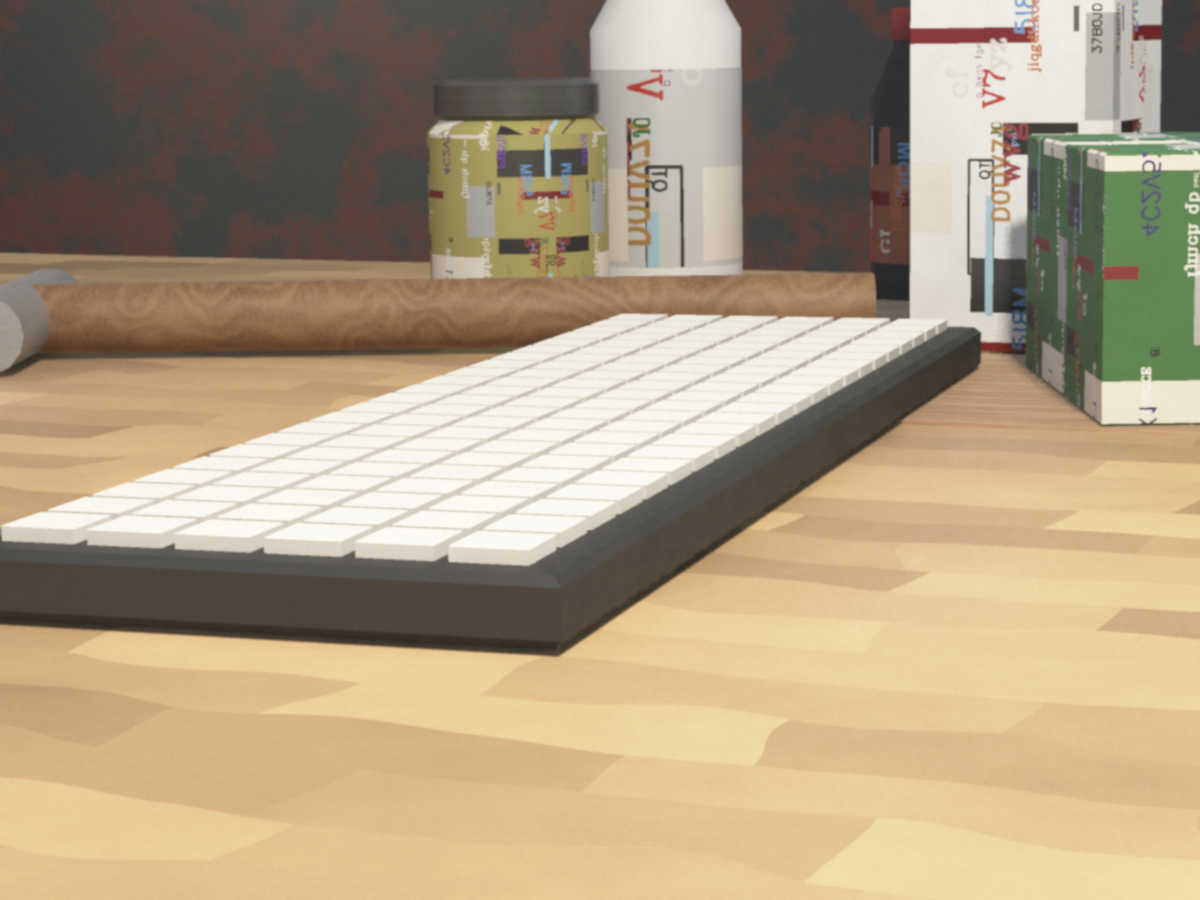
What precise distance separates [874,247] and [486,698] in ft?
2.295

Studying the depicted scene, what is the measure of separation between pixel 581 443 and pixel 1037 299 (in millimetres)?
285

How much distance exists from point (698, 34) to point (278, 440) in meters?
0.511

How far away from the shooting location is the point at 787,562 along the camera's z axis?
1.976 feet

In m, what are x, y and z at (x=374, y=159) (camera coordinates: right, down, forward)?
(-0.275, -0.355, 3.421)

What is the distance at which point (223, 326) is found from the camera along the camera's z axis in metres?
0.984

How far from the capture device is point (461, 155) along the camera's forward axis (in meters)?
1.054

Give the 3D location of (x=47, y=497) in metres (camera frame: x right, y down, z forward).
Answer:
(-0.138, 0.012, 0.701)

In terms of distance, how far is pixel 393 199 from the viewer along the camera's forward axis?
343.0 cm

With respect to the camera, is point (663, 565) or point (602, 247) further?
point (602, 247)

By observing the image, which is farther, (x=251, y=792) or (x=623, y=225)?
(x=623, y=225)

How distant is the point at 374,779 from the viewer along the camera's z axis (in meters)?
0.433

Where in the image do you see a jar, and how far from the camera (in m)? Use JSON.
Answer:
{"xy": [518, 179], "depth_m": 1.049}

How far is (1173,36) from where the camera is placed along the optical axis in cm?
350.6

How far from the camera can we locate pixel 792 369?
0.794m

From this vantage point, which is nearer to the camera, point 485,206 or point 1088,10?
point 1088,10

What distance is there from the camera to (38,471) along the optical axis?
743 millimetres

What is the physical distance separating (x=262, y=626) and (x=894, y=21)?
0.674 m
